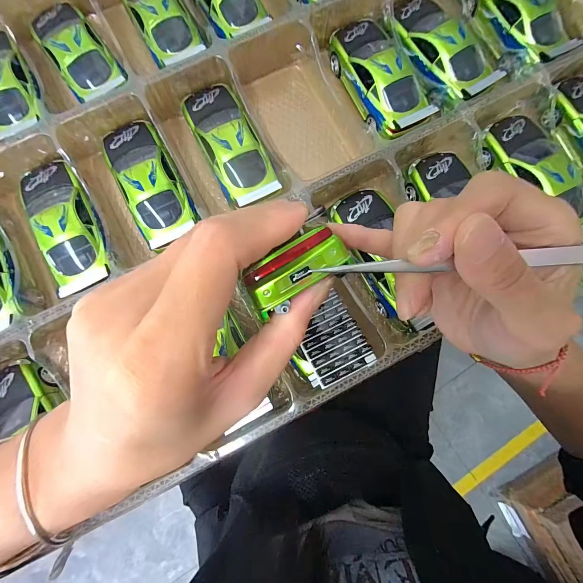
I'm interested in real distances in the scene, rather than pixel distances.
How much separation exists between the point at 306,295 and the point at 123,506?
209 mm

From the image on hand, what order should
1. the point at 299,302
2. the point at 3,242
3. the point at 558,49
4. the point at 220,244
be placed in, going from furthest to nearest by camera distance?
the point at 558,49, the point at 3,242, the point at 299,302, the point at 220,244

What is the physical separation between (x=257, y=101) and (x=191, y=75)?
0.07 m

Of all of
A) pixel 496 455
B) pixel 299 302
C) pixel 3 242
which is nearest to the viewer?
pixel 299 302

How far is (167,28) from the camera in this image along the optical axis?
28.1 cm

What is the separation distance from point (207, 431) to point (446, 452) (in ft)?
3.71

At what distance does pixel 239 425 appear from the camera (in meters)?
0.22

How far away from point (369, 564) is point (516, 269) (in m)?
0.27

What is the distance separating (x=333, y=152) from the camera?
0.30 metres

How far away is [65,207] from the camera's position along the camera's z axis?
9.52 inches

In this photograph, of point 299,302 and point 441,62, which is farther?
point 441,62

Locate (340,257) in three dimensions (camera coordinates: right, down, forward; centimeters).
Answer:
(2.1, -1.4, 12.4)

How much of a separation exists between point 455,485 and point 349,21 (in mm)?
1226

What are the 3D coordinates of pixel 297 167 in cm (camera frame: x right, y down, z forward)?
(0.6, -12.5, 29.8)

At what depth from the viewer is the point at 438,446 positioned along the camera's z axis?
982 mm

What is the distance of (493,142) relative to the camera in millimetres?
274

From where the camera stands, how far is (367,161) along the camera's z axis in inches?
9.78

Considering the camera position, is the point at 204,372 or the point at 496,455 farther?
the point at 496,455

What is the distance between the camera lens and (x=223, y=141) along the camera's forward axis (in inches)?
9.87

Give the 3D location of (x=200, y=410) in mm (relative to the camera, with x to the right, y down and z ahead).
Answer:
(-31, 41, 102)

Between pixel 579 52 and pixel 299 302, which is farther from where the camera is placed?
pixel 579 52

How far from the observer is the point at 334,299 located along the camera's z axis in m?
0.23

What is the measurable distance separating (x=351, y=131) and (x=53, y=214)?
0.28m
